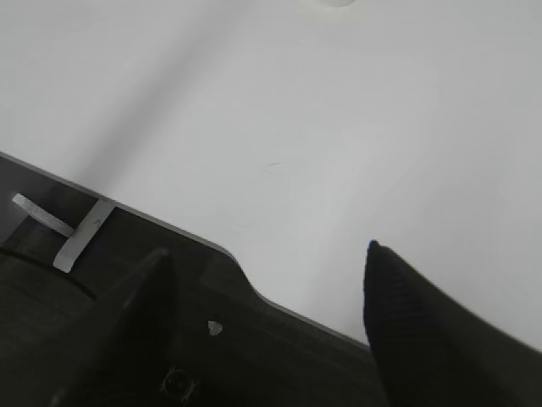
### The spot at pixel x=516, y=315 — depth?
12.3 inches.

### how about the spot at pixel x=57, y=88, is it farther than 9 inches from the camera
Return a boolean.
True

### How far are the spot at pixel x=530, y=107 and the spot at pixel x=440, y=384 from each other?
16.3 inches.

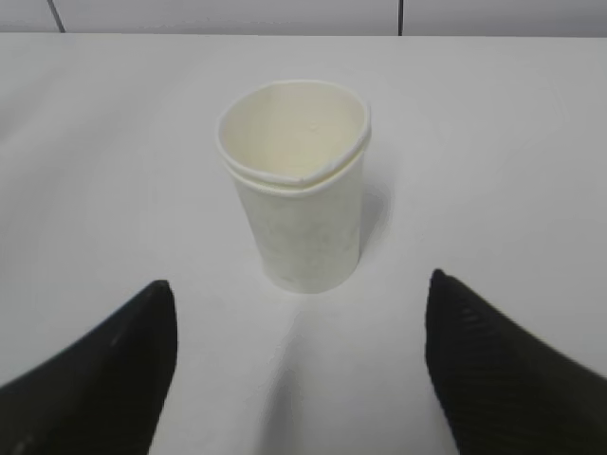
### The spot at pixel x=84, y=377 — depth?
2.9 inches.

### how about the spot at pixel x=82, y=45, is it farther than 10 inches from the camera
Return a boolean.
True

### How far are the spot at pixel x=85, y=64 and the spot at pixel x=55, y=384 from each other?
19.3 inches.

